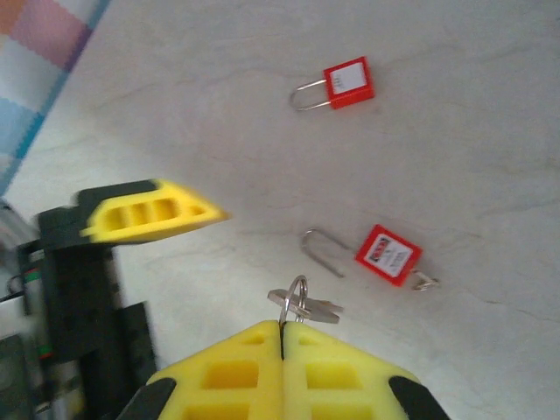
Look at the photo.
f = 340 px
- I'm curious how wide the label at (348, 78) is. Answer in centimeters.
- 3.2 centimeters.
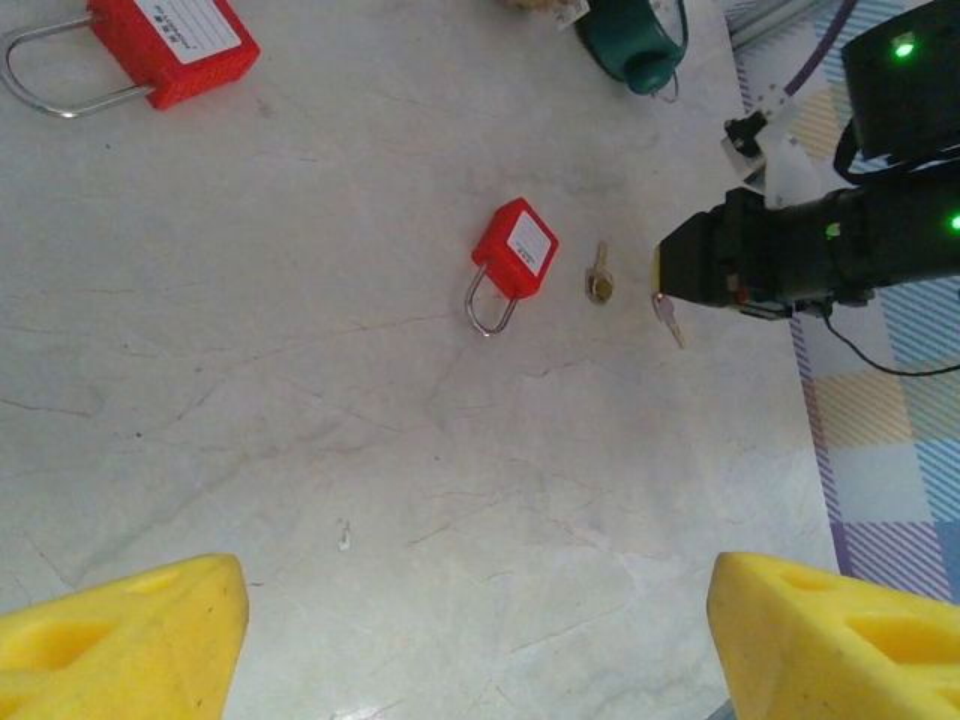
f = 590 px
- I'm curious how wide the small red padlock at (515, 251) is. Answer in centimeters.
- 4.1 centimeters.
